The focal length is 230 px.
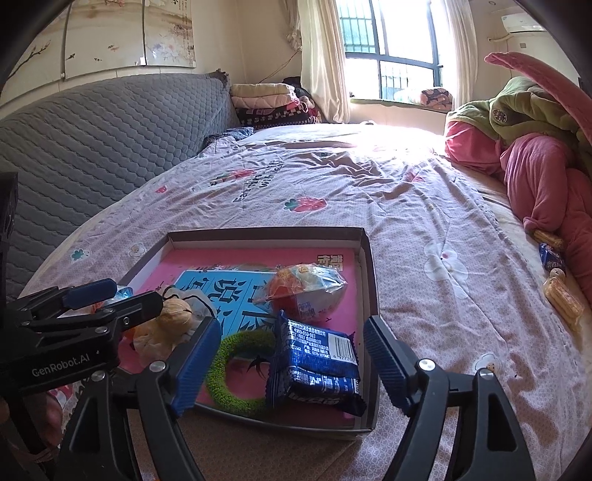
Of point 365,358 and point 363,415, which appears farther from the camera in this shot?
point 365,358

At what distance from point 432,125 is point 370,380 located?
3.009m

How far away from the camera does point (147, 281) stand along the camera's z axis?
0.922ft

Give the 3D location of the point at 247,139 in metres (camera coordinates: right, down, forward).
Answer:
(-0.279, -0.719, 1.213)

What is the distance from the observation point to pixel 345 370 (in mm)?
128

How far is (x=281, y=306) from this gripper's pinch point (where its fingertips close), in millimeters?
46

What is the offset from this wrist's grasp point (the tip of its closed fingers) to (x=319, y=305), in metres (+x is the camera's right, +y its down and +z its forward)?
(0.019, -0.001, 0.045)

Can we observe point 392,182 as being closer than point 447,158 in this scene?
Yes

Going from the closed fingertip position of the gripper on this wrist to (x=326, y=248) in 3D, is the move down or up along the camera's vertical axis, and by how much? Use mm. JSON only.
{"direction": "up", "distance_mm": 50}

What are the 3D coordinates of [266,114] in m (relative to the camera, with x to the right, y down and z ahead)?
(-0.218, -1.178, 1.567)

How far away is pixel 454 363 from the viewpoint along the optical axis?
14.2cm

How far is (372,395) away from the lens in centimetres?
11.8

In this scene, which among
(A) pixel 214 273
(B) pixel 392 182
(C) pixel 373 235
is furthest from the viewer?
(B) pixel 392 182

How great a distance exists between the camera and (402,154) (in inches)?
23.93

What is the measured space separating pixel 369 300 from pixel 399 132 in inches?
45.17

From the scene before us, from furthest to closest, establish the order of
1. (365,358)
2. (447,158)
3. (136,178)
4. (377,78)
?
(377,78) → (136,178) → (447,158) → (365,358)

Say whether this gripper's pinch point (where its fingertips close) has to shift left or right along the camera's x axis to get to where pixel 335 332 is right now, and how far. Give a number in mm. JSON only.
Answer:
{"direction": "right", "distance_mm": 28}

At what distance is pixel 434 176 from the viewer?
461 millimetres

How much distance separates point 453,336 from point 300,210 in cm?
30.5

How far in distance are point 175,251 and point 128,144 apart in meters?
0.775

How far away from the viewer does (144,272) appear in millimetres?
282

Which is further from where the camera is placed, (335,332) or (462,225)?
(462,225)

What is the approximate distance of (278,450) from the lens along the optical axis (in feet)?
0.376

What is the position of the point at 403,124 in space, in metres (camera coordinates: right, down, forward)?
(1.301, -1.604, 2.120)

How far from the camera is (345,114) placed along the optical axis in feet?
6.941

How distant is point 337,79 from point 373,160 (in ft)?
6.926

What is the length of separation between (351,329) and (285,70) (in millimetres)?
2807
